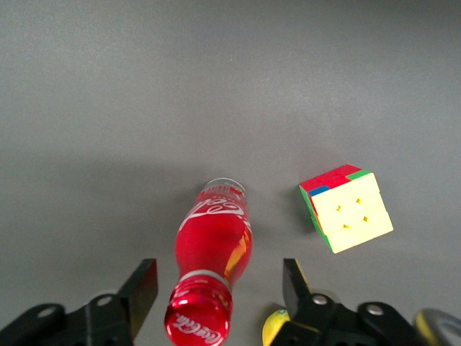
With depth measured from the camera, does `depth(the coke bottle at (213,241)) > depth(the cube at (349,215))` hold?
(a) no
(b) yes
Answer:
(a)
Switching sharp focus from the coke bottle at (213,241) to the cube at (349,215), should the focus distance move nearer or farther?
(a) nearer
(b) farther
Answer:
(b)
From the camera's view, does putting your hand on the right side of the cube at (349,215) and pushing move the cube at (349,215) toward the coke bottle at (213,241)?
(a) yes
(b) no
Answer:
(a)
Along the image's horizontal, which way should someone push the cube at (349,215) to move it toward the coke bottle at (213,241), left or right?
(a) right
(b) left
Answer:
(b)
